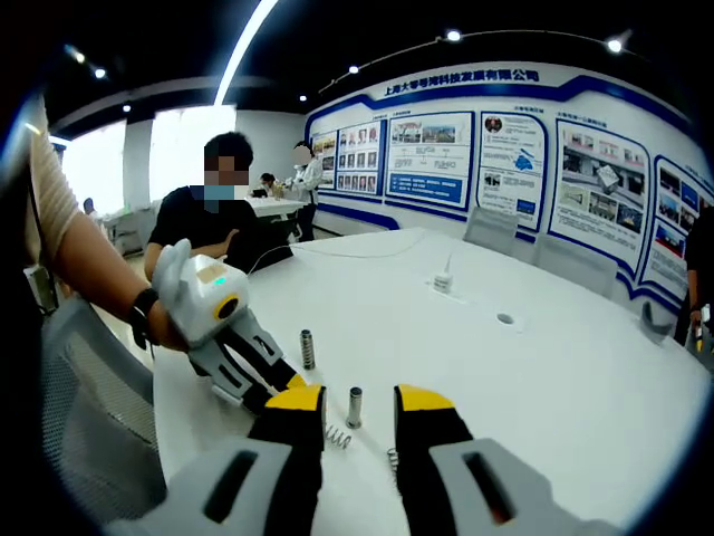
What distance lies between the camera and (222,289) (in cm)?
15.5

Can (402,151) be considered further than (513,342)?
Yes

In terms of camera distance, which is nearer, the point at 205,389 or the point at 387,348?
the point at 205,389

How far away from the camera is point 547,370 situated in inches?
10.61

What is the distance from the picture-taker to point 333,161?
366.2 cm

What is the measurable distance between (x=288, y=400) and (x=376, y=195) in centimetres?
320.5

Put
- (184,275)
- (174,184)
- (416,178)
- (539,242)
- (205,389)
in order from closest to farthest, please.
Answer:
(184,275), (205,389), (539,242), (416,178), (174,184)

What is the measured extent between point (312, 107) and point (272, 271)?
476.8cm

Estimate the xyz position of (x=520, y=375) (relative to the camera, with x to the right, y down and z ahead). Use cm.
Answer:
(23.7, 14.8, 26.9)

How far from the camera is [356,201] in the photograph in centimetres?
343.1

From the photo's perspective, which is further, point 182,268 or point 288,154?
point 288,154

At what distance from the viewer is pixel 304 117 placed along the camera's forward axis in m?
4.109

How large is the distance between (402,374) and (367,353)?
0.061m

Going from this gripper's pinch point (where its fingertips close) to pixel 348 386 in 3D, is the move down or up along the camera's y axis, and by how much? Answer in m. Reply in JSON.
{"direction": "down", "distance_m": 0.072}

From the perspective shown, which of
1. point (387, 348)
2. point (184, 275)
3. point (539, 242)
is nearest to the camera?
point (184, 275)

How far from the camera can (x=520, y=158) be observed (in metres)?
1.502

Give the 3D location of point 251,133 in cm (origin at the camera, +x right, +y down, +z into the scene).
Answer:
(-213.3, -277.5, 357.9)

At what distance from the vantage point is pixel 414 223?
268.4cm

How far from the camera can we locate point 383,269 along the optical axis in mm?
630

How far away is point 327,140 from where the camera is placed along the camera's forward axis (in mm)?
3639

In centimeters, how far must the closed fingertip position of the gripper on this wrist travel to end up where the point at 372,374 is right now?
17.2

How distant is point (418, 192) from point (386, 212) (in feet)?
1.979

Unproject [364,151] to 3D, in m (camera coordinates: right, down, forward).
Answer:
(0.040, -1.785, 3.018)

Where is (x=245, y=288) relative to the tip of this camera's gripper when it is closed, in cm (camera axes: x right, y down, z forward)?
(-10.1, -5.1, 5.5)

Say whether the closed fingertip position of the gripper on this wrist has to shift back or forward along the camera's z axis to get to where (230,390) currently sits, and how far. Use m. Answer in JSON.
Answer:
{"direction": "forward", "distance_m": 0.037}

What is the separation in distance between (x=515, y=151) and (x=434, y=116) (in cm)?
99.8

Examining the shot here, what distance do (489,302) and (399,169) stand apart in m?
2.549
